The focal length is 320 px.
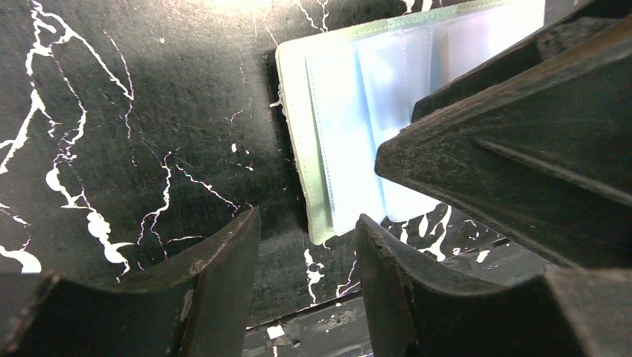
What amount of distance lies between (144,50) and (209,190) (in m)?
0.065

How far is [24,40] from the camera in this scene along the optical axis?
0.113 m

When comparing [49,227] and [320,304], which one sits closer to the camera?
[49,227]

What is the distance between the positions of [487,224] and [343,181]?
0.082 meters

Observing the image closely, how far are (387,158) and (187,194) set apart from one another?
0.095 metres

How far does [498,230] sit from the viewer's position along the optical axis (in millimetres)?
97

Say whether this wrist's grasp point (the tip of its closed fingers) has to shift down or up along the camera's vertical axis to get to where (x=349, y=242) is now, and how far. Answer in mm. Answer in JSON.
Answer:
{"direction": "down", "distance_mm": 19}

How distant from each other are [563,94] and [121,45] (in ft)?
0.477

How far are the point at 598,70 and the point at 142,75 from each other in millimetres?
145

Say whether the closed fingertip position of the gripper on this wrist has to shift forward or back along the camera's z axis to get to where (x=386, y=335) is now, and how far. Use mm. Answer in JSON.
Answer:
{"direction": "back", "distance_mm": 58}

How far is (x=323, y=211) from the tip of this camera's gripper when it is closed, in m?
0.027

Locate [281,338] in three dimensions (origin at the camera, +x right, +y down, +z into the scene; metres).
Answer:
(-0.019, 0.102, 0.210)

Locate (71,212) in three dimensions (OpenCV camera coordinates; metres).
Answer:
(-0.104, 0.013, 0.138)

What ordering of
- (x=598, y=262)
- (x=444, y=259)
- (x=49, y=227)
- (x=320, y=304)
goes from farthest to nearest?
(x=444, y=259) → (x=320, y=304) → (x=49, y=227) → (x=598, y=262)

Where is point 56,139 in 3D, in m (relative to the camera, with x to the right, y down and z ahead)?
(-0.101, -0.017, 0.127)

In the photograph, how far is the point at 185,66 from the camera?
13.3 centimetres

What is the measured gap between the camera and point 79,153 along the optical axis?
13.1cm

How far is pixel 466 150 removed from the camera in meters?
0.097

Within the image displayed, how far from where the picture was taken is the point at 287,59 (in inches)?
5.52

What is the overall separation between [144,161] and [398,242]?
0.111 meters

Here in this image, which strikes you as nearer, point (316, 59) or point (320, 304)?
point (316, 59)

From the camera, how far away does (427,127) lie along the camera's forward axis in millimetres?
101

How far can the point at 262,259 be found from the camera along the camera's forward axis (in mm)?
180

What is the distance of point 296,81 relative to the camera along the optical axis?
0.473 ft

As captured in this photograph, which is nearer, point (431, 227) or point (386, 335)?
point (386, 335)

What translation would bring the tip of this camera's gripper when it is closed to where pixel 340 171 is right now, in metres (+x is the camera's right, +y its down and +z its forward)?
(0.018, -0.023, 0.019)

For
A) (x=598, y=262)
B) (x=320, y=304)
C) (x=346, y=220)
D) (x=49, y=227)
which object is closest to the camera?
(x=598, y=262)
